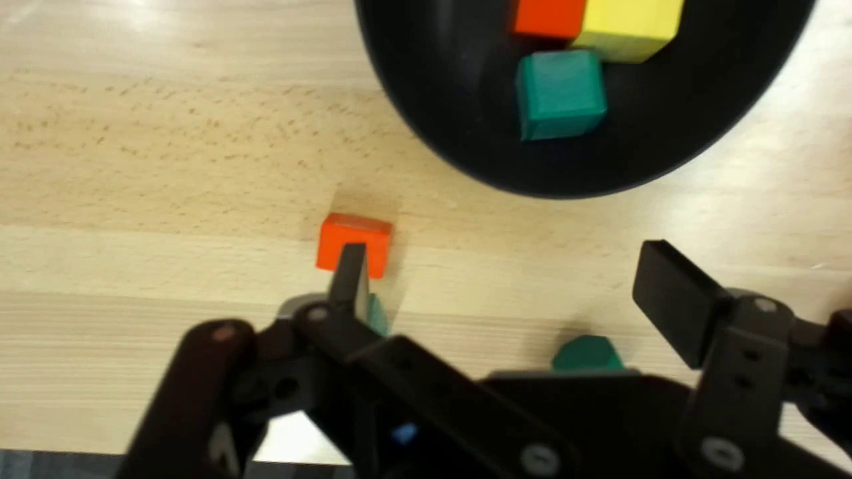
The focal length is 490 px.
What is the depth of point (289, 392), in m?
0.115
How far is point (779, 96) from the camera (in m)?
0.255
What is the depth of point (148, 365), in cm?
31.3
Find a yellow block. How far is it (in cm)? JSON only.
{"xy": [628, 25], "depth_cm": 20.6}
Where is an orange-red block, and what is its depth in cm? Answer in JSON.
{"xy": [534, 20], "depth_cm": 21.6}
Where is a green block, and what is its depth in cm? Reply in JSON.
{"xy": [560, 77], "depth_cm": 22.1}
